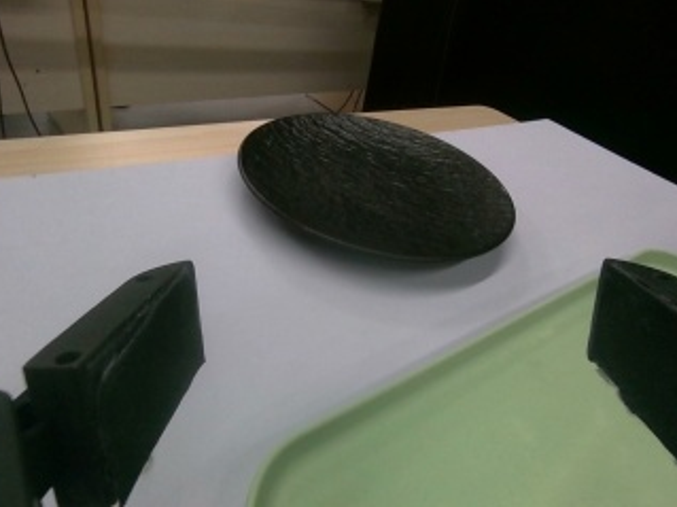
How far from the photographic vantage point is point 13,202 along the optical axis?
268mm

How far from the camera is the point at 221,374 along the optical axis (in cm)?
20.4

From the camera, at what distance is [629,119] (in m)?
1.03

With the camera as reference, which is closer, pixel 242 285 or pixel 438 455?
pixel 438 455

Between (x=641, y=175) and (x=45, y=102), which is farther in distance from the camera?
(x=45, y=102)

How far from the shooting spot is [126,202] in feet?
0.95

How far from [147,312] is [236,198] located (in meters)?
0.25

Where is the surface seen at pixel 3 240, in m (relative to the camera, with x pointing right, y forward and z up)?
(-0.175, 0.242, 0.007)

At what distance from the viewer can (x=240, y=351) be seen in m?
0.22

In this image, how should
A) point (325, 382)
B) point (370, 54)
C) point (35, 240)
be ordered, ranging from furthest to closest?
point (370, 54), point (35, 240), point (325, 382)

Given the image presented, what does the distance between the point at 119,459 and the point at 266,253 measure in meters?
0.21

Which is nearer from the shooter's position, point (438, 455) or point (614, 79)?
point (438, 455)

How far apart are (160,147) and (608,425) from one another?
0.38m

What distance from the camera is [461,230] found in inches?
12.67

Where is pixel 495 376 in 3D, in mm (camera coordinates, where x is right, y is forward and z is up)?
(79, 230, -62)

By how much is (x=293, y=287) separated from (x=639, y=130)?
3.528ft

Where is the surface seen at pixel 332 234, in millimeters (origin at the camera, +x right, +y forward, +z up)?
(-4, 276, 11)

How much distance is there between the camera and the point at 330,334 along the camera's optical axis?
23.6 centimetres

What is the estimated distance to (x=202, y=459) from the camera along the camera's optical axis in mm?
173

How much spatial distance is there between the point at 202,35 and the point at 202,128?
1122 millimetres

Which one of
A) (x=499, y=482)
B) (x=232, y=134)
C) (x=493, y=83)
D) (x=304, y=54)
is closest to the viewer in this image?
(x=499, y=482)

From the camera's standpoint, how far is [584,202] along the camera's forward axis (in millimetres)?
433

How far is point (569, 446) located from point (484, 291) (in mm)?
107
